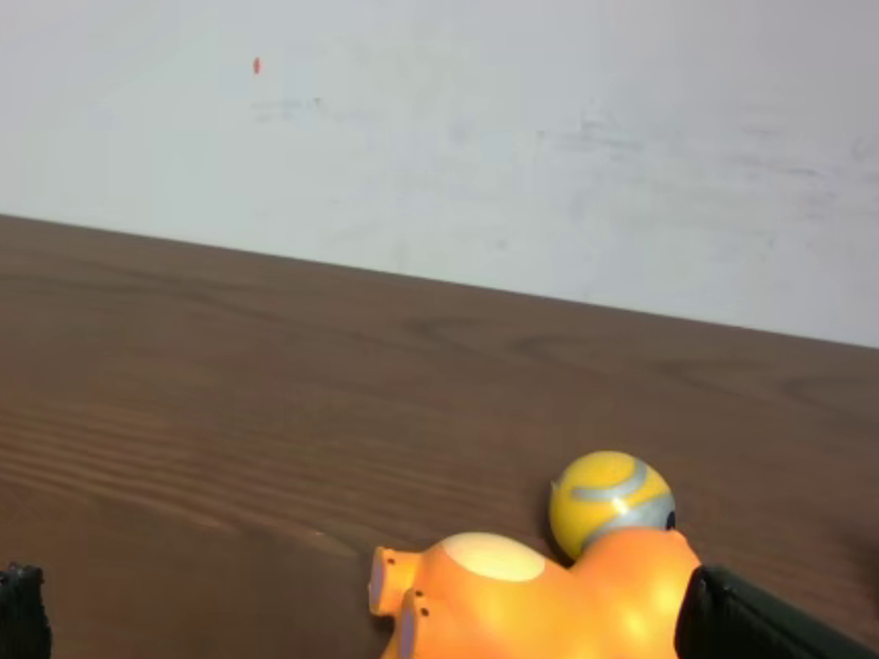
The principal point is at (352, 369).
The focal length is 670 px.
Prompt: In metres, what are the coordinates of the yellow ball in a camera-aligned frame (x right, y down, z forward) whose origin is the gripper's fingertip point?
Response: (0.119, 0.024, 0.204)

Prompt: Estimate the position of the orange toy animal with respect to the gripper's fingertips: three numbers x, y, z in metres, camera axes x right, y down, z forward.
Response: (0.057, 0.054, 0.125)

